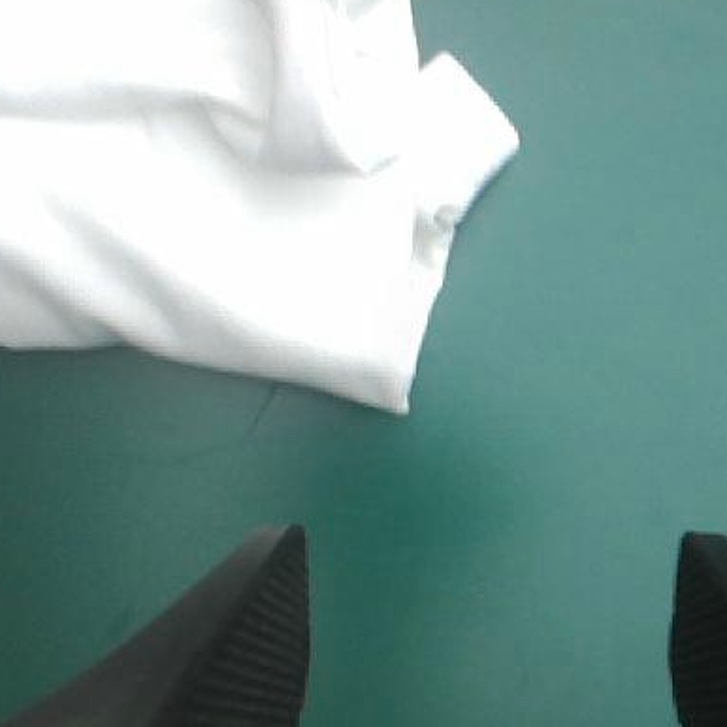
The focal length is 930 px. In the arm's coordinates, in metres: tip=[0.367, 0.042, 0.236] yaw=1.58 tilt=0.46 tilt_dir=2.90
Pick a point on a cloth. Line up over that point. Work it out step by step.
Cloth: at (189, 151)
Going straight down, the gripper lands at: (420, 499)
Offset right in the image ~ -0.063 m
Offset up in the image ~ 0.090 m
Image right, in the arm's axes = (cos(yaw), sin(yaw)) = (cos(1.58), sin(1.58)) = (-0.009, 1.000)
Image up, in the arm's axes = (-sin(yaw), cos(yaw)) = (-1.000, -0.009)
Move = offset right * image right + offset up * image up = -0.063 * (-0.009, 1.000) + 0.090 * (-1.000, -0.009) = (-0.089, -0.064) m
Target = tip + move = (0.367, 0.042) + (-0.089, -0.064) = (0.278, -0.022) m
Distance to move = sqrt((-0.089)**2 + (-0.064)**2) = 0.110 m
Lined up before moving (within 0.02 m)? 0.110 >= 0.02, so no
